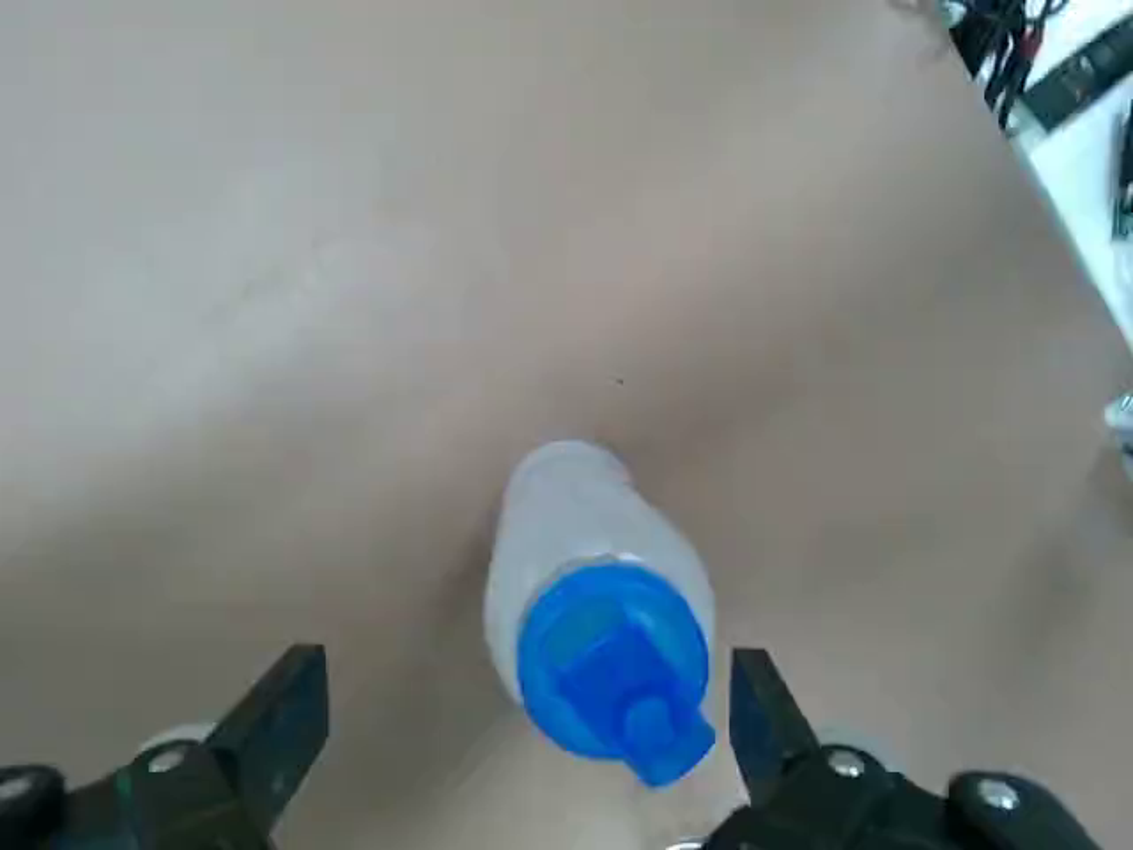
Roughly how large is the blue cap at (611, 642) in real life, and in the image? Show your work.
Physical size ~ 6.2 cm
Opposite edges: (606, 564), (620, 758)
Apparent size = sqrt((620 - 606)**2 + (758 - 564)**2) = 195 px
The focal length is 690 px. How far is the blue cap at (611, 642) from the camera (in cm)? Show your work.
Distance from the camera = focal length * physical size / apparent size = 690 * 6.2 / 195 = 21.9 cm
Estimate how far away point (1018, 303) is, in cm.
45.7
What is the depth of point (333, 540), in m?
0.456
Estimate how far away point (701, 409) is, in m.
0.456
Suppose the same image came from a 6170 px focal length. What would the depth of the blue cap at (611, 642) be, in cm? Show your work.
Distance from the camera = focal length * physical size / apparent size = 6170 * 6.2 / 195 = 196.2 cm
